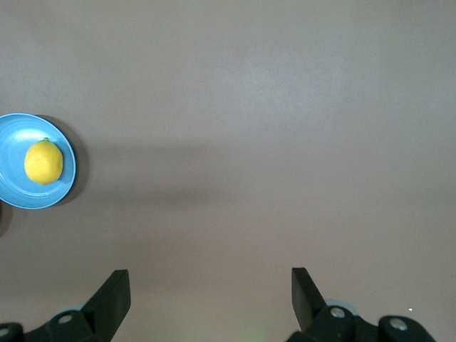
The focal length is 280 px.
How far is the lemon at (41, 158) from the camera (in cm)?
53.3
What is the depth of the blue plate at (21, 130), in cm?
59.1
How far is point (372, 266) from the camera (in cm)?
63.8
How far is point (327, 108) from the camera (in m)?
0.566
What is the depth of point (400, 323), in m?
0.095
